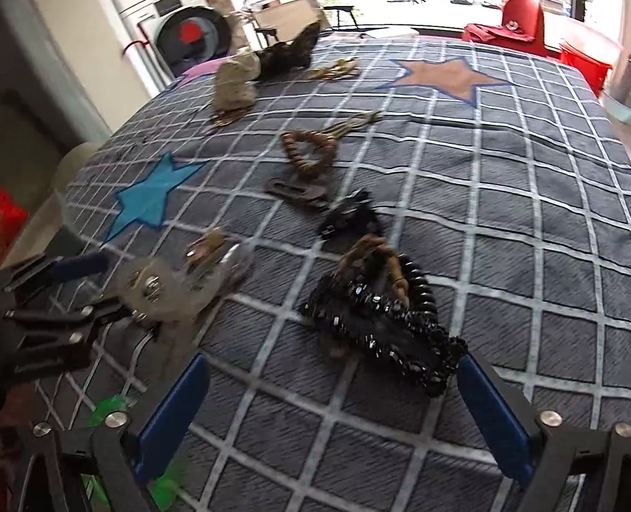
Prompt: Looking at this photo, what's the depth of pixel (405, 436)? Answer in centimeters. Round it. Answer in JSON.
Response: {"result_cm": 11}

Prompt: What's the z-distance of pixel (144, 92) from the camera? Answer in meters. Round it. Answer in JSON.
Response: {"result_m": 1.09}

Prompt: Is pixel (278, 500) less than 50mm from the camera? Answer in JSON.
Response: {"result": false}

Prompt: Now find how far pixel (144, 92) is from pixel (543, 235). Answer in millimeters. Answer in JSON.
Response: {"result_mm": 1501}

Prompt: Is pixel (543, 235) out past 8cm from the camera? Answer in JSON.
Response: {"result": true}

